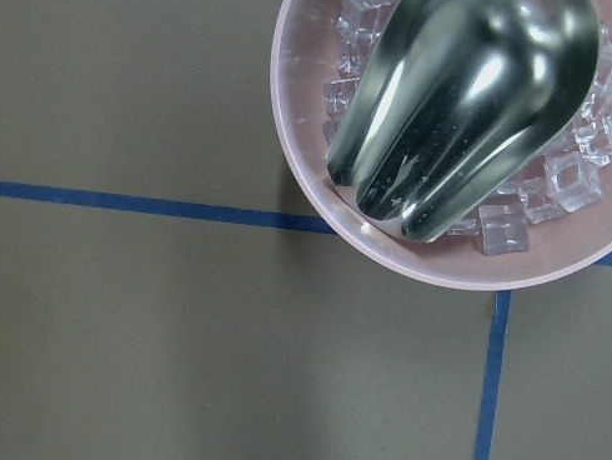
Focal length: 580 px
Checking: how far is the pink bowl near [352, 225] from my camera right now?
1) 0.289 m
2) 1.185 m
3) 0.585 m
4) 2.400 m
1
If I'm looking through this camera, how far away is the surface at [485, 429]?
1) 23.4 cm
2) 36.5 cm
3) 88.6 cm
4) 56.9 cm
2
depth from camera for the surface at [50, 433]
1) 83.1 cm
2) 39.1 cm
2
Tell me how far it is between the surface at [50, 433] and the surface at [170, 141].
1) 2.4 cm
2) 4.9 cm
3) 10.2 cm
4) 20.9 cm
4
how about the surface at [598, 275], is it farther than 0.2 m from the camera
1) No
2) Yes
2
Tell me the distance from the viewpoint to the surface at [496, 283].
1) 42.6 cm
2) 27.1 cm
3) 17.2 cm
2
